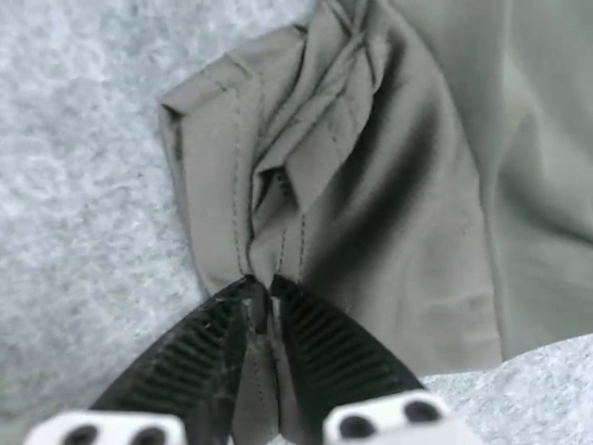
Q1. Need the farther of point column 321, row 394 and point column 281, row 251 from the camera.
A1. Of the pair point column 321, row 394 and point column 281, row 251, the one farther out is point column 281, row 251.

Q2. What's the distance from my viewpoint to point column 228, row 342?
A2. Relative to the camera, point column 228, row 342 sits at a depth of 10.0cm.

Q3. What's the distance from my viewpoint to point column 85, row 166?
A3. The distance from the camera to point column 85, row 166 is 9.0cm.

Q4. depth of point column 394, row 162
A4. Looking through the camera, point column 394, row 162 is about 11.3cm away.

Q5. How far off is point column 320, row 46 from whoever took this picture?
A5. Measured from the camera, point column 320, row 46 is 9.4cm away.

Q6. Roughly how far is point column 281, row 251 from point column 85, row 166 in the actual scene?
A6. A straight line from point column 281, row 251 to point column 85, row 166 would be 5.1cm long.

